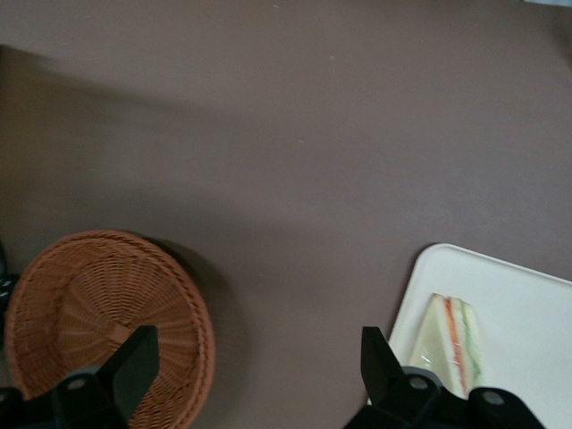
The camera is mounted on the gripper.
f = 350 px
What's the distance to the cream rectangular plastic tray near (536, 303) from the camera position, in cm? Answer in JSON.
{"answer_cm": 41.0}

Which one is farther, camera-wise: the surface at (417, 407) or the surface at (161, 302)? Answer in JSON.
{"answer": "surface at (161, 302)"}

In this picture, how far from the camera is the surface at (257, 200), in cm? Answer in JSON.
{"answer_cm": 46.0}

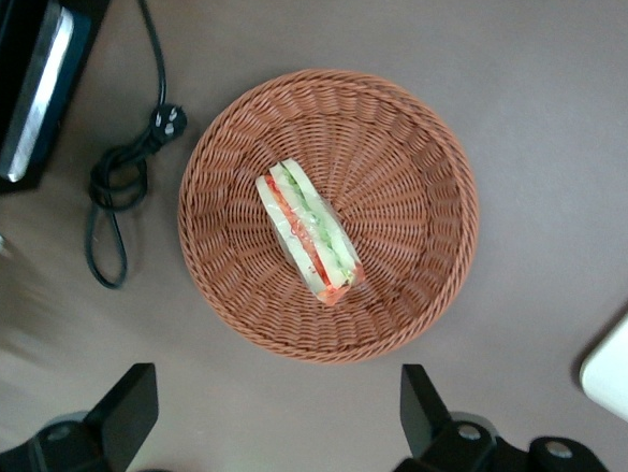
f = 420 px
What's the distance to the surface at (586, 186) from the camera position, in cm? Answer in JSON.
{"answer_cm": 43.3}

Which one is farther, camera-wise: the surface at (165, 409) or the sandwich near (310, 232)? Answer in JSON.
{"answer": "surface at (165, 409)"}

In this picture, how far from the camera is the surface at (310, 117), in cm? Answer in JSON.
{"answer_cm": 42.3}

